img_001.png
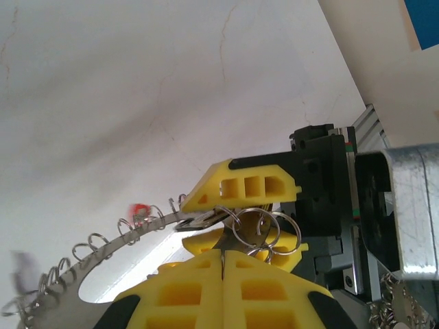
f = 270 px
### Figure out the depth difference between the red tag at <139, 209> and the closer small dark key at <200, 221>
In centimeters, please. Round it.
roughly 19 centimeters

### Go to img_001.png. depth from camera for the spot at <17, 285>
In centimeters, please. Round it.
roughly 27 centimeters

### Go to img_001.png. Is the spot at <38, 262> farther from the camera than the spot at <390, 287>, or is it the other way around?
the spot at <390, 287>

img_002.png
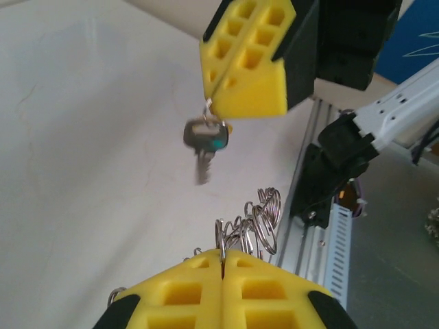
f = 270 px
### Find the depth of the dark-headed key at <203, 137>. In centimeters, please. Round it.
roughly 14 centimeters

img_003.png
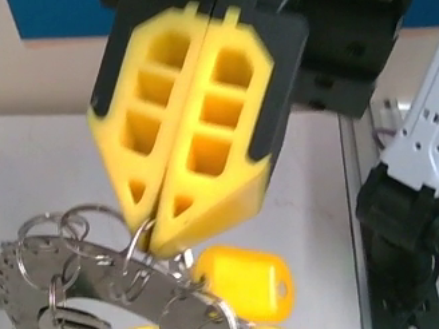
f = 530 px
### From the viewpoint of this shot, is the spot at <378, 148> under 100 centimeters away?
yes

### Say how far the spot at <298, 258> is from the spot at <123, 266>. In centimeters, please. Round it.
roughly 51 centimeters

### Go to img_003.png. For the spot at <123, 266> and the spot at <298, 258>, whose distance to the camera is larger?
the spot at <298, 258>

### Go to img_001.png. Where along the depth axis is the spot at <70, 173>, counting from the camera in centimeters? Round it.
roughly 30 centimeters

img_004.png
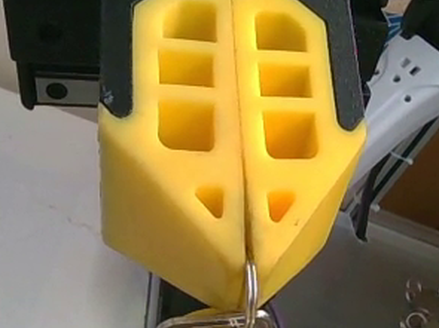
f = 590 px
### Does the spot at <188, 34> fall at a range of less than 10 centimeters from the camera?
no

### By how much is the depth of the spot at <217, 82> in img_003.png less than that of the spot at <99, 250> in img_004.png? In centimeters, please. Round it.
44 centimeters

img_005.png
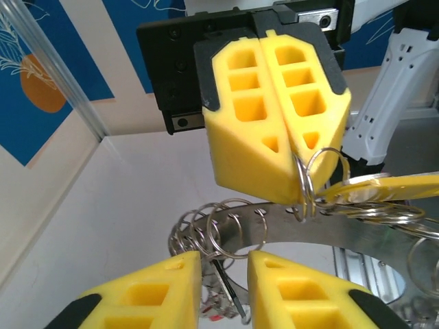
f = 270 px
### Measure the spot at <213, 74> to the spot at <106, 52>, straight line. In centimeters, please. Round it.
roughly 77 centimeters

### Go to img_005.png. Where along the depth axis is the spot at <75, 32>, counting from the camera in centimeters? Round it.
roughly 71 centimeters

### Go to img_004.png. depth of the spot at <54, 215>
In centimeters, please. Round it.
roughly 59 centimeters

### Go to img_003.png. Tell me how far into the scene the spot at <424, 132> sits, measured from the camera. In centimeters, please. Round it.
roughly 48 centimeters

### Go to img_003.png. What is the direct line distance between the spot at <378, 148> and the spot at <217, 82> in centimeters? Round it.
roughly 65 centimeters

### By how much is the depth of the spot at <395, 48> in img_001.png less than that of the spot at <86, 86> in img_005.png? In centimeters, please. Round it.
31 centimeters

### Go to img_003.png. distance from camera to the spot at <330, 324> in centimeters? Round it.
roughly 56 centimeters

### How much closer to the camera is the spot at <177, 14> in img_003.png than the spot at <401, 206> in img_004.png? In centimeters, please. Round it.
93 centimeters

